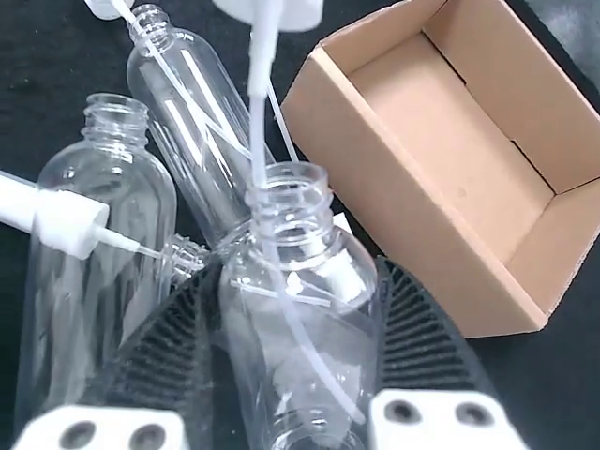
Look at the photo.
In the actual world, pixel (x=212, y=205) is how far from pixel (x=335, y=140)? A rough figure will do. The distance from pixel (x=212, y=205) to pixel (x=335, y=140) is 7 cm.
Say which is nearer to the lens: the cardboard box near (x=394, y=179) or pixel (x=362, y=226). From the camera's viewpoint, the closer of the cardboard box near (x=394, y=179) and pixel (x=362, y=226) is the cardboard box near (x=394, y=179).
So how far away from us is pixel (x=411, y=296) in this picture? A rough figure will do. The estimated depth of pixel (x=411, y=296) from the camera is 11 cm.
